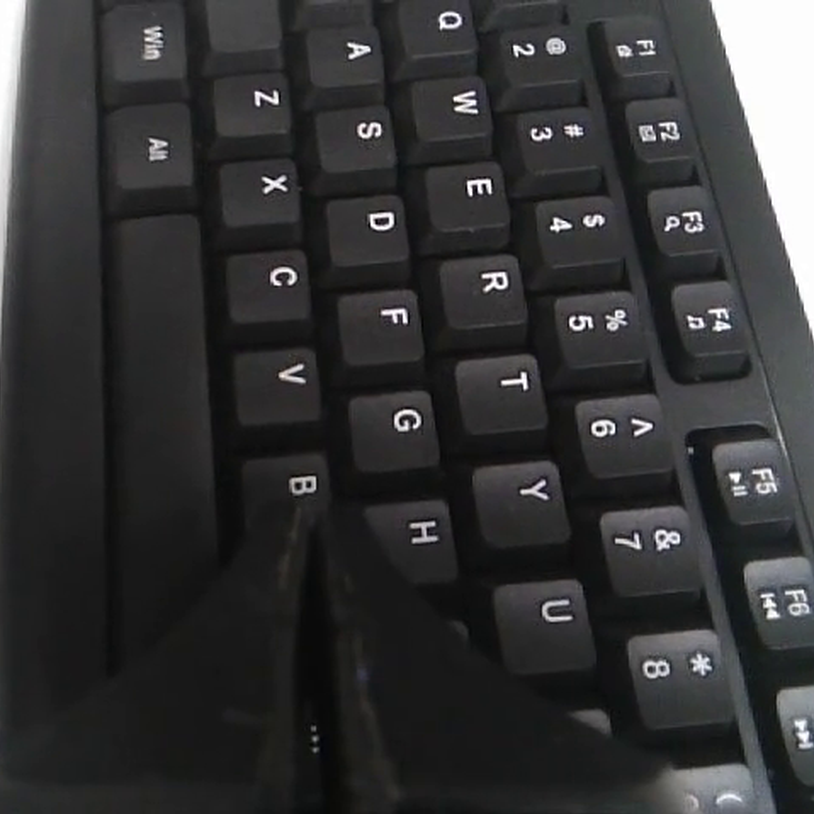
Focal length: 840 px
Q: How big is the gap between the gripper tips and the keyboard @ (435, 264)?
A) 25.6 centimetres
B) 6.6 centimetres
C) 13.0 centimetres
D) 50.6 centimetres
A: B
